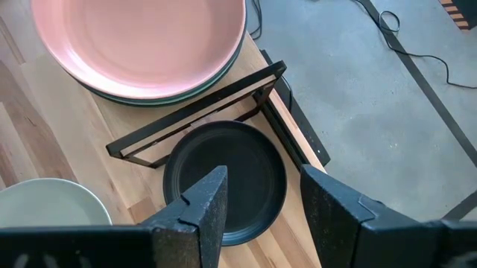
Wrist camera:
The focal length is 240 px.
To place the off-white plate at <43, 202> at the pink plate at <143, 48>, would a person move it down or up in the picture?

up

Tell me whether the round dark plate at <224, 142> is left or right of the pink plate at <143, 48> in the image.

right

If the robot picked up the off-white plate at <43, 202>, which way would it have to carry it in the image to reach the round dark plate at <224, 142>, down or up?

up

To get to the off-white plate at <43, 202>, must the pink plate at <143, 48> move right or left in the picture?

left

